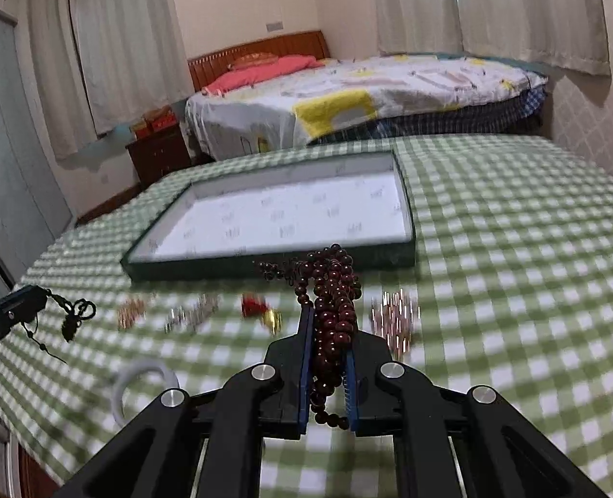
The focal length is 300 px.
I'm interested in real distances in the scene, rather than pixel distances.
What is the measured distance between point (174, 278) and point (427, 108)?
81.9 cm

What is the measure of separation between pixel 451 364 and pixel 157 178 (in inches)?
94.42

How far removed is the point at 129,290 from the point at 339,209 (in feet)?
0.925

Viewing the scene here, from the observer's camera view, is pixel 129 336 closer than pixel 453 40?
Yes

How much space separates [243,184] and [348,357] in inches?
16.15

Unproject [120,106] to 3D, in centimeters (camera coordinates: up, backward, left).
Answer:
(113.3, -186.5, 154.4)

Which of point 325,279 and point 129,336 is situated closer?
point 325,279

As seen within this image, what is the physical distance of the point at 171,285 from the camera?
310 millimetres

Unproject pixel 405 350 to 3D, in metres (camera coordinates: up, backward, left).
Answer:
(-0.070, -0.187, -0.067)

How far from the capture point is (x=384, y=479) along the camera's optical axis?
4.79 inches

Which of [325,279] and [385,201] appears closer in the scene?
[325,279]

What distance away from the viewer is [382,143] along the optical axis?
1.848 ft

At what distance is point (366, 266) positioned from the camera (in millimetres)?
253

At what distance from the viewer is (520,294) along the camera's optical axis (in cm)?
19.1

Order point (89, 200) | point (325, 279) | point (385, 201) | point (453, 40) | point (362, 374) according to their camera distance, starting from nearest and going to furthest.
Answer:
1. point (362, 374)
2. point (325, 279)
3. point (385, 201)
4. point (453, 40)
5. point (89, 200)

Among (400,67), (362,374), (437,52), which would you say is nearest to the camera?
(362,374)

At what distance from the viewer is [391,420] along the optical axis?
6.1 centimetres

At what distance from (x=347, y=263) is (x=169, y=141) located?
90.84 inches

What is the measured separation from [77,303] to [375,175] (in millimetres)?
470

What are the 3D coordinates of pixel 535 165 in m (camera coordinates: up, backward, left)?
(0.128, -0.345, -0.351)

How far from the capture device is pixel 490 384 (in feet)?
0.482

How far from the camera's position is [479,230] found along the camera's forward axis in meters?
0.265

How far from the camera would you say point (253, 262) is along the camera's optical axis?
10.57 inches
